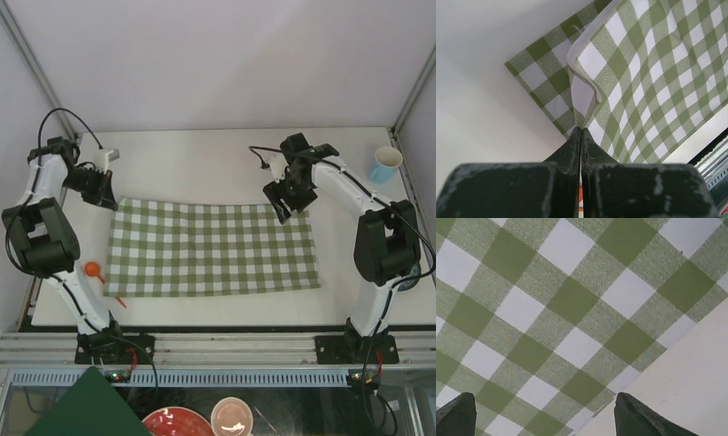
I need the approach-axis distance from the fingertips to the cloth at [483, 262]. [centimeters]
Roughly 9.5cm.
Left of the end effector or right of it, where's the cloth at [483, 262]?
Left, that's it.
